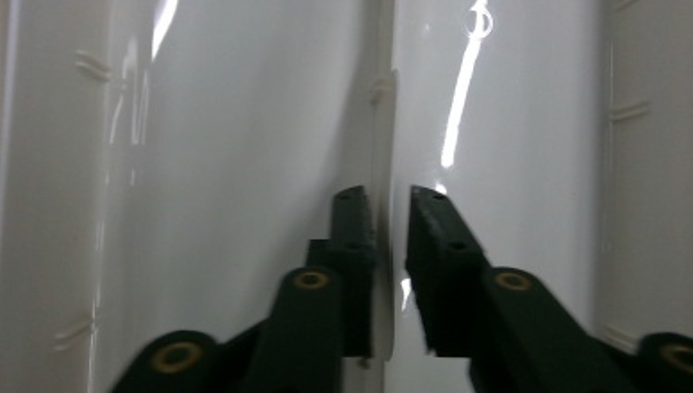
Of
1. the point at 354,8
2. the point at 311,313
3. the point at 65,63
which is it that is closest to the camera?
the point at 311,313

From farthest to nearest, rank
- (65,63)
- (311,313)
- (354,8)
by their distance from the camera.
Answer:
(354,8) → (65,63) → (311,313)

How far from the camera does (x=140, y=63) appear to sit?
0.12 meters

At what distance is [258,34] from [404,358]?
11.1 cm

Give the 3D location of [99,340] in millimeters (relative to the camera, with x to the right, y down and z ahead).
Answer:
(-74, 43, 116)

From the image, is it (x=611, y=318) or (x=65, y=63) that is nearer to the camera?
(x=65, y=63)

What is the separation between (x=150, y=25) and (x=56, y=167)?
0.166 feet

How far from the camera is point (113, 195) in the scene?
11.7 cm

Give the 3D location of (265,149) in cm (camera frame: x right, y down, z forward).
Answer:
(-2.5, -1.5, 12.2)

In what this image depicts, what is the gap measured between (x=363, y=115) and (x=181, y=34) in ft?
0.20

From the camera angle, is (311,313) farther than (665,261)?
No

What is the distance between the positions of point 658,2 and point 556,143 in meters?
0.05

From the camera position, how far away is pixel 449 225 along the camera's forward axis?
8.1cm

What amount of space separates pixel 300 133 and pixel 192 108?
34 mm

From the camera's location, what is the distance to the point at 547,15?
0.438ft

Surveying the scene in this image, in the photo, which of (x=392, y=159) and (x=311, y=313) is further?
(x=392, y=159)

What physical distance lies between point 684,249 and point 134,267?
165 millimetres

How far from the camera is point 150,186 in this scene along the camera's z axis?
119 mm

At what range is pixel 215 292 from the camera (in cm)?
12.0

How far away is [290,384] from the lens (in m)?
0.05

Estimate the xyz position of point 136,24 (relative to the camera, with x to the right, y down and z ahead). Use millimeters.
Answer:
(-64, -53, 118)

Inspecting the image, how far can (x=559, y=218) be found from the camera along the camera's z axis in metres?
0.13

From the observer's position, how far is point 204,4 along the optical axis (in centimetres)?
12.1
